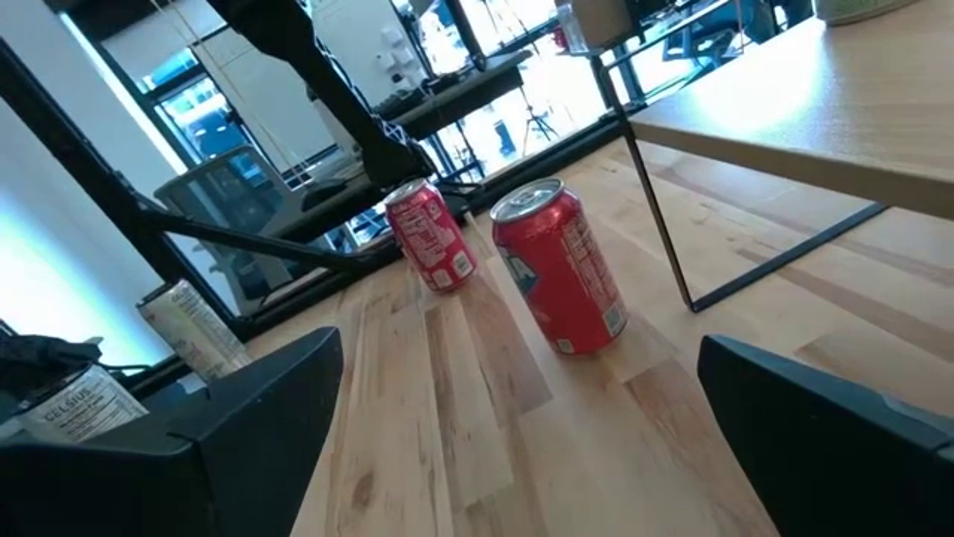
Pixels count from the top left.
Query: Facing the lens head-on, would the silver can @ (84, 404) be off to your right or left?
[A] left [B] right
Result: B
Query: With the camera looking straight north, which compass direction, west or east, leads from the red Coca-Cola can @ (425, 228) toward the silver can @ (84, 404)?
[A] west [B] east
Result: A
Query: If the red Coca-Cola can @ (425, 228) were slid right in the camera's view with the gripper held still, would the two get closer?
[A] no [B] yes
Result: B
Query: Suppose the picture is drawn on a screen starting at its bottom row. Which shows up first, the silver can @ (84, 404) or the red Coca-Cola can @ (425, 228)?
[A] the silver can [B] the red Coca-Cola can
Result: A
